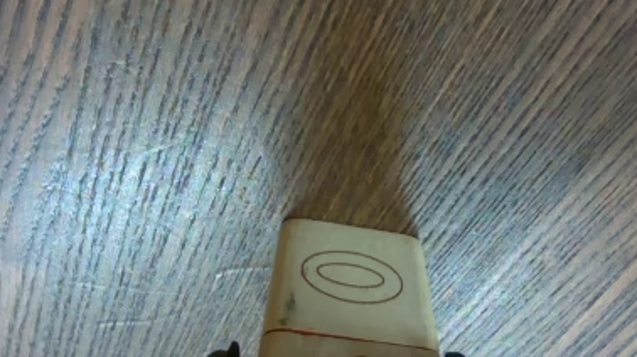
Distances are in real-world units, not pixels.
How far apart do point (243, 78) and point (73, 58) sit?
0.100 ft

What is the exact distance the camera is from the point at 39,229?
12.1 centimetres

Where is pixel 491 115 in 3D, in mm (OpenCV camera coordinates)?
(32, -12, 100)

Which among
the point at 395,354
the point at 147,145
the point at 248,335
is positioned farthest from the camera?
the point at 248,335

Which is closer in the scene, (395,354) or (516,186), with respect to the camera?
(395,354)

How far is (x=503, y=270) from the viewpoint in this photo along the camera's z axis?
0.121 meters

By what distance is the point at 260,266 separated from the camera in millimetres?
124

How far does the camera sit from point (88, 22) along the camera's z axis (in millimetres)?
95

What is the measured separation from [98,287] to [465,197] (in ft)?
0.285

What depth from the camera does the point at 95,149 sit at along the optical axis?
0.357 ft

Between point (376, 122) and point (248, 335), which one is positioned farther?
point (248, 335)

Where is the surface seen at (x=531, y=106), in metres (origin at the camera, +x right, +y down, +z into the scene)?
(0.039, -0.013, 0.099)

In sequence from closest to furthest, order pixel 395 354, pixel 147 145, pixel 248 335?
pixel 395 354 → pixel 147 145 → pixel 248 335

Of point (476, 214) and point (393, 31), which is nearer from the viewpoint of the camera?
point (393, 31)

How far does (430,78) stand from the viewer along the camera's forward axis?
9.7cm

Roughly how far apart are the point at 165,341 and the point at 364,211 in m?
0.064

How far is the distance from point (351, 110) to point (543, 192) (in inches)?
1.70

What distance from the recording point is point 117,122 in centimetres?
10.5

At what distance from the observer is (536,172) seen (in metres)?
0.107

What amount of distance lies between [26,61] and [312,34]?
52 mm

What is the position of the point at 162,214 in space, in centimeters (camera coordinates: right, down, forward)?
(-3.3, 0.8, 11.7)

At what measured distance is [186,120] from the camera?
104mm
